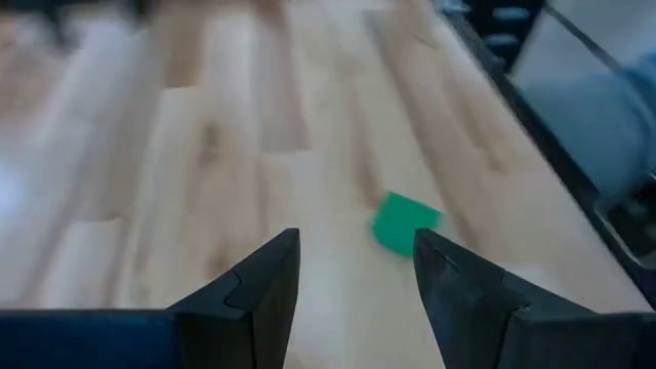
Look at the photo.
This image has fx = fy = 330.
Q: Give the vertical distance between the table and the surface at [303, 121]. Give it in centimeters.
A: 0.0 centimeters.
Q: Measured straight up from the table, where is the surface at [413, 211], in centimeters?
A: 1.9 centimeters.
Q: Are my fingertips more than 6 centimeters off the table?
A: Yep.
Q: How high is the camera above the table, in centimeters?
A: 20.0 centimeters.
